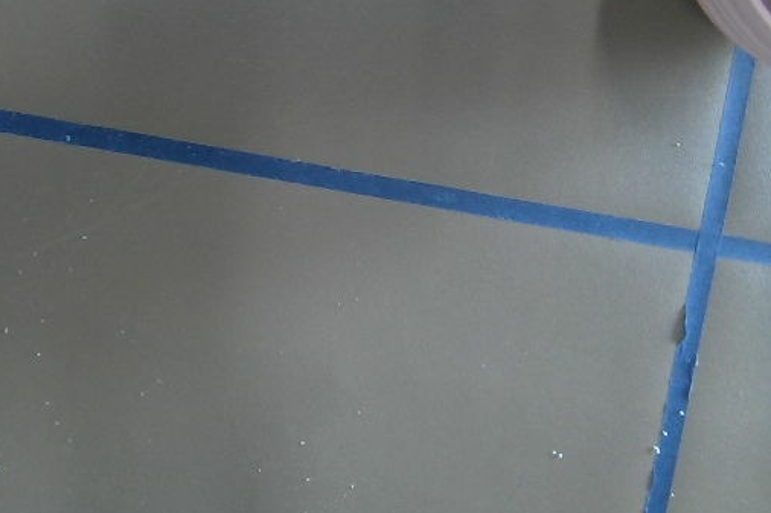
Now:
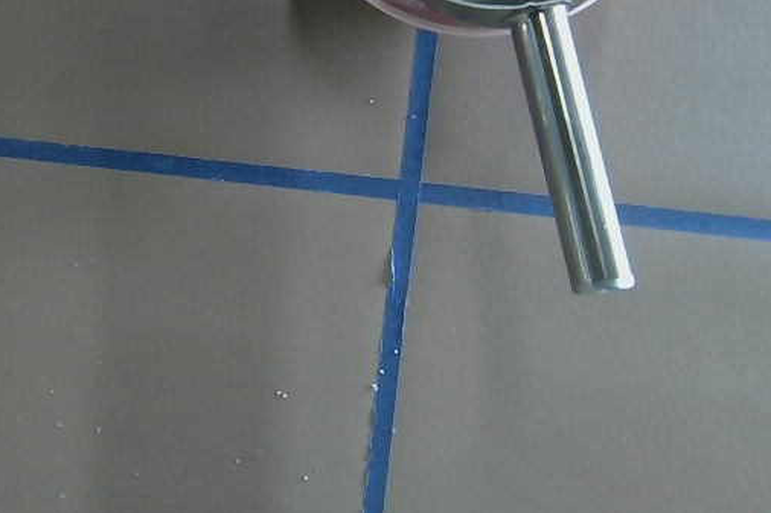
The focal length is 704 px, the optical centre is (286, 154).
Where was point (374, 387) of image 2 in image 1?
[655, 449]
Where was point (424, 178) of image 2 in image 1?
[726, 231]
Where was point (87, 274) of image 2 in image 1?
[350, 315]
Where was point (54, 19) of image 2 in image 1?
[331, 26]
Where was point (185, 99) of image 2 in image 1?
[474, 127]
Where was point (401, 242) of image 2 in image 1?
[696, 297]
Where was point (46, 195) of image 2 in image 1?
[309, 224]
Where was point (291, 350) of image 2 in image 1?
[571, 407]
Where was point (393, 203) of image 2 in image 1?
[691, 255]
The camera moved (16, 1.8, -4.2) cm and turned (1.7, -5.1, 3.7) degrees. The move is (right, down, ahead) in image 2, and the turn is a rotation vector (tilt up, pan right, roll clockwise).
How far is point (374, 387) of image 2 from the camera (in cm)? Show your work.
Match in image 1: (655, 449)
Lens distortion: small
Without the rotation = (655, 449) rotated by (-1.7, 5.1, -3.7) degrees = (765, 463)
Disparity in x = 765 − 374 = 391 px
Pixels from centre = 765 − 286 = 479 px
Depth = (focal length × move right − pixels from centre × move ahead) / disparity = (704 × 16 − 479 × (-4.2)) / 391 = (11264 − (-2011.8)) / 391 = 13275.8 / 391 = 34.0 cm
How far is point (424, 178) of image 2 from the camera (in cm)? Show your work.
Match in image 1: (726, 231)
Lens distortion: small
Without the rotation = (726, 231) rotated by (-1.7, 5.1, -3.7) degrees = (825, 225)
Disparity in x = 825 − 424 = 401 px
Pixels from centre = 825 − 286 = 539 px
Depth = (focal length × move right − pixels from centre × move ahead) / disparity = (704 × 16 − 539 × (-4.2)) / 401 = (11264 − (-2263.8)) / 401 = 13527.8 / 401 = 33.7 cm
